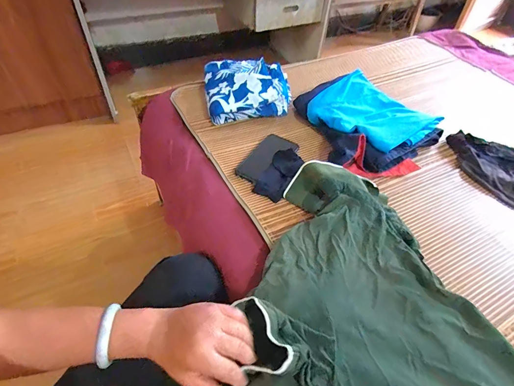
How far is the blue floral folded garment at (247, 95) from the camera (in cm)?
80.5
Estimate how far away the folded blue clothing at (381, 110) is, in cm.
73.3
